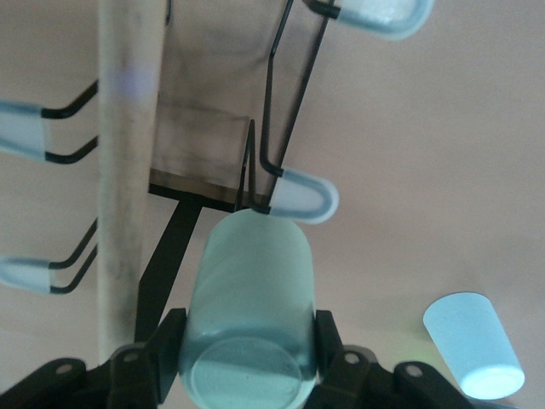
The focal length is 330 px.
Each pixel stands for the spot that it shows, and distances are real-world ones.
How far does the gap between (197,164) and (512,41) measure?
0.246 metres

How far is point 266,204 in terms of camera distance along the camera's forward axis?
0.963ft

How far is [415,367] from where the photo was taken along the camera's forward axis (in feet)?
0.342

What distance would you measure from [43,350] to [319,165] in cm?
44.0

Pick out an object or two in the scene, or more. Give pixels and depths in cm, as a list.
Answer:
- pale green cup (248,316): 12.4 cm
- grey-tipped peg (302,193): 11.9 cm

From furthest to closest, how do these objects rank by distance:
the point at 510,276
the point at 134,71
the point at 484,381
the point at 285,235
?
the point at 510,276, the point at 484,381, the point at 285,235, the point at 134,71

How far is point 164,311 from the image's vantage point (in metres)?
0.378

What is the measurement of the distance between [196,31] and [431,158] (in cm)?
20.5

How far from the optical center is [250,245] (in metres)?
0.160

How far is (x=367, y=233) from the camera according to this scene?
12.38 inches

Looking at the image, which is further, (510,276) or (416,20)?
(510,276)

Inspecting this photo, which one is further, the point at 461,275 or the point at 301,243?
the point at 461,275

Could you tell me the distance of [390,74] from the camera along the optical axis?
236 millimetres

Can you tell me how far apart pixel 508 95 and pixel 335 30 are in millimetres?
140

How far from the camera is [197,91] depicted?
0.246 metres

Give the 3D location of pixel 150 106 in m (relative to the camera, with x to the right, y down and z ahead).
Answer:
(-0.029, -0.023, 0.076)

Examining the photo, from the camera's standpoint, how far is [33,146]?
0.108 metres

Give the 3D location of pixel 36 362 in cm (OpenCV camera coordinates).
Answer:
(-32.7, 21.5, 44.7)
